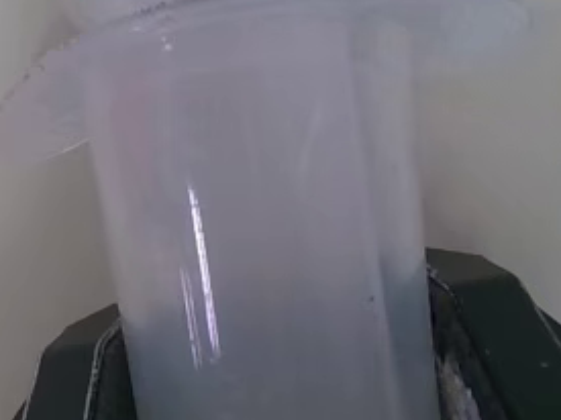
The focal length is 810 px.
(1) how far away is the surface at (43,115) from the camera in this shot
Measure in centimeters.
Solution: ~8.8 centimeters
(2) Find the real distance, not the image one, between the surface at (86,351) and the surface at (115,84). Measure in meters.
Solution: ~0.026 meters
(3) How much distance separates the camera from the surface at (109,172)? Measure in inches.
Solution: ~3.2 inches
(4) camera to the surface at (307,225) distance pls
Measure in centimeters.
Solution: ~7.4 centimeters
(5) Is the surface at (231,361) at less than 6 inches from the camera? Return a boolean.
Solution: True
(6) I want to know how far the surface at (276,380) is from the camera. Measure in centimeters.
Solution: ~7.4 centimeters
